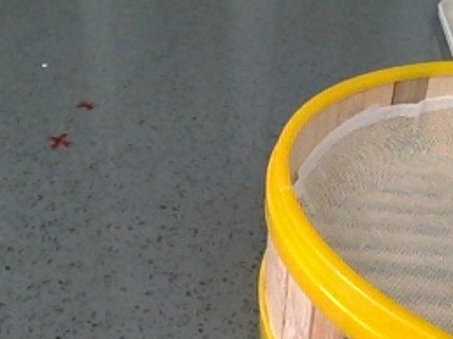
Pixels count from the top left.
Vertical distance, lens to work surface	17.4cm.
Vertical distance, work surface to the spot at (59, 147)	0.0cm.
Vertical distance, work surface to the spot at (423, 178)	3.2cm.
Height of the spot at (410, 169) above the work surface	3.4cm.
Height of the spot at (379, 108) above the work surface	5.5cm.
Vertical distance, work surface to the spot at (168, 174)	0.0cm.
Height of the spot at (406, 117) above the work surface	4.9cm.
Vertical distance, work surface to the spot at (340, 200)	3.6cm.
